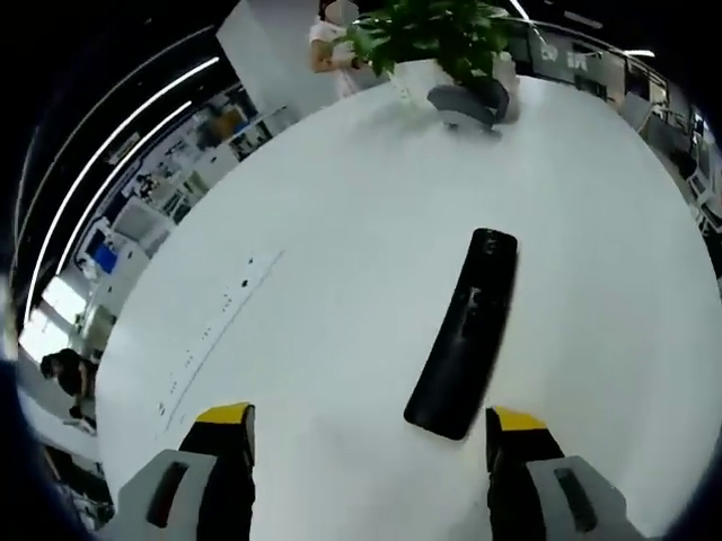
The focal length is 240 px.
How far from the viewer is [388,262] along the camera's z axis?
0.201 meters

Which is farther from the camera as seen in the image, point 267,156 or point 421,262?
point 267,156

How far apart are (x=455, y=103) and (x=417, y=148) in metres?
0.094

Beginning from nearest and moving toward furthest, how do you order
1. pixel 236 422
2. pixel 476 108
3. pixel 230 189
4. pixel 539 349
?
pixel 236 422, pixel 539 349, pixel 476 108, pixel 230 189

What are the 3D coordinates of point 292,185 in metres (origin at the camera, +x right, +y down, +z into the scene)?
(-0.132, -0.172, 0.348)

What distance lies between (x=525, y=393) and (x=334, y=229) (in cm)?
22.8

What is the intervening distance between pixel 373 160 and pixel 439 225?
17.9 centimetres

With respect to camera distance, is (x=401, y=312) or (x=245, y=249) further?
(x=245, y=249)

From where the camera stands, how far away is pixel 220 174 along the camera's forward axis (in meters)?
1.704

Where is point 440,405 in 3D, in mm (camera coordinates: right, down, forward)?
(37, 63, 118)

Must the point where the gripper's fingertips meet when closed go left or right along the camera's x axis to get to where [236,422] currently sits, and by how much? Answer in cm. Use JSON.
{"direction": "left", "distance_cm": 5.6}

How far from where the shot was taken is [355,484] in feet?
0.373

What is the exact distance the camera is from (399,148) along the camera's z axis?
31.7 centimetres

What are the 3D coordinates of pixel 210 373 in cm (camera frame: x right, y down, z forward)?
(-16.8, 8.5, 19.4)

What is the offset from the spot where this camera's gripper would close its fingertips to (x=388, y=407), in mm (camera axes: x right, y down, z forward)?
(12, 23, 14)

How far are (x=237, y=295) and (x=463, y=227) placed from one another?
246mm

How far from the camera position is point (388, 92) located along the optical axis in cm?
61.7

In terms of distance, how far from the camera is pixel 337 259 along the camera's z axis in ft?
0.721

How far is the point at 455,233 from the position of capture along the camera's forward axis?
0.197 m

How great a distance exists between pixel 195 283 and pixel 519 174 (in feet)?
1.532

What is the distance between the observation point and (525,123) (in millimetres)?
290

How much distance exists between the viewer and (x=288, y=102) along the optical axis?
71.92 inches

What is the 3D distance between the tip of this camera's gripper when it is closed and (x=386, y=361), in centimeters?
3.3

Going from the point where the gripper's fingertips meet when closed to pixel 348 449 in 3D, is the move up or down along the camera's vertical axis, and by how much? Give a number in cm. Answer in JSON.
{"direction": "down", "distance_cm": 5.1}

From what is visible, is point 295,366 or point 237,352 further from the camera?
point 237,352

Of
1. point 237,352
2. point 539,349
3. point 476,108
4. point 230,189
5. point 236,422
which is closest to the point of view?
point 236,422

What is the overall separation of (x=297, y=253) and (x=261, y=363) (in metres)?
0.121
